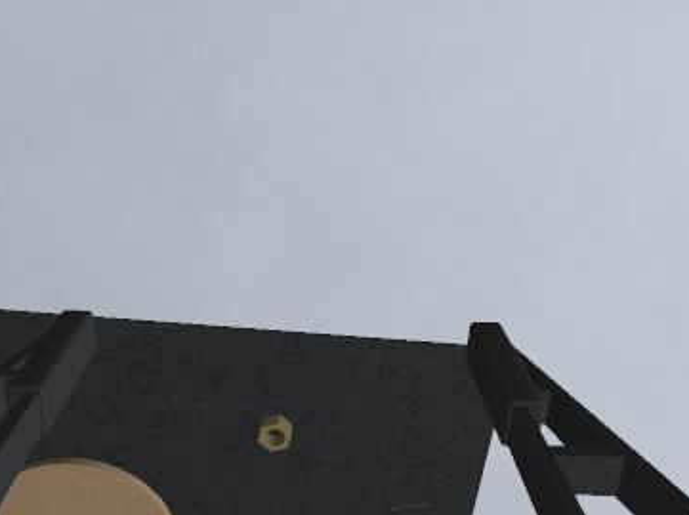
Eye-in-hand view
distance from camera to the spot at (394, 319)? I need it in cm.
about 27.0 centimetres
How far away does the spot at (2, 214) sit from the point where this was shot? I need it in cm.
about 24.4 centimetres
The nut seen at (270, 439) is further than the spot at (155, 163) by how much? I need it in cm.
about 4.5 centimetres
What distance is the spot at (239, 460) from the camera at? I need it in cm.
about 29.3 centimetres
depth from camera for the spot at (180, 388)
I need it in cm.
about 27.6 centimetres
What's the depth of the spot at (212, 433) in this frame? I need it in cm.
about 28.6 centimetres
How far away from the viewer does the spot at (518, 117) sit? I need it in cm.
about 24.0 centimetres
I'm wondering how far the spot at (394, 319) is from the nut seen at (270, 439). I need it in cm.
about 7.5 centimetres
